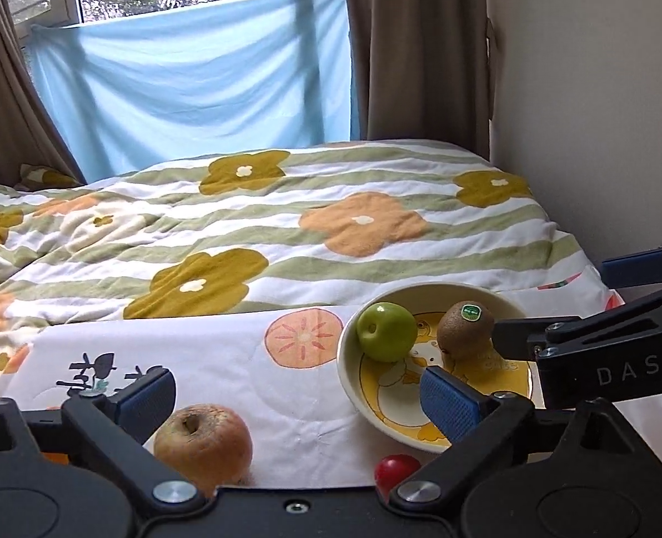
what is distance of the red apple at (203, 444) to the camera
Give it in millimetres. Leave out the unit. 252
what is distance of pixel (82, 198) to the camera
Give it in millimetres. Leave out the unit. 1122
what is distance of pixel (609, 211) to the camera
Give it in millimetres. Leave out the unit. 892
